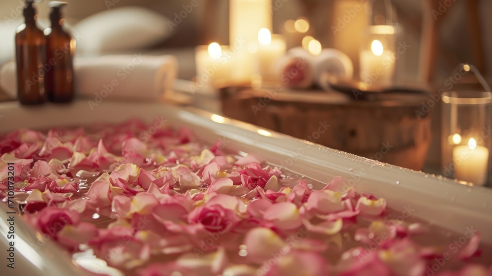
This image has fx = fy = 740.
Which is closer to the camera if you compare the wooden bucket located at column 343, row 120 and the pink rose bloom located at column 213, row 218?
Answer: the pink rose bloom
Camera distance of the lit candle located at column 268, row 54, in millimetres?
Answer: 1671 mm
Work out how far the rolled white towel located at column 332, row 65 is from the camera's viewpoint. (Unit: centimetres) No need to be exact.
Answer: 151 cm
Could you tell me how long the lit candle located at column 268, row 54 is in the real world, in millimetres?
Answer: 117 mm
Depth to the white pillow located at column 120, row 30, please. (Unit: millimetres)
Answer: 2036 mm
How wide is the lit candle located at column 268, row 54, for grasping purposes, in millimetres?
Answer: 63 mm
